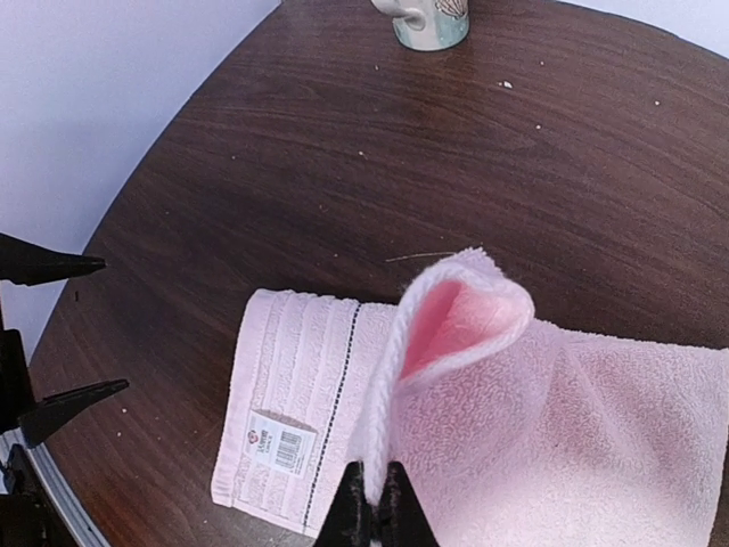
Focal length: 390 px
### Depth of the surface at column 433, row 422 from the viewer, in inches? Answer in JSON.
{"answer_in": 7.1}

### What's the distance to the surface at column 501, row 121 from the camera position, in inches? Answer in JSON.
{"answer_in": 11.0}

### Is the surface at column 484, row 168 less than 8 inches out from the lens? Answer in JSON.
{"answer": false}

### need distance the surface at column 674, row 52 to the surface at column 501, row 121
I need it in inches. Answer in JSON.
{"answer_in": 9.0}

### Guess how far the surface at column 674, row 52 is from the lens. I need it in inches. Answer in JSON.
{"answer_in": 10.3}

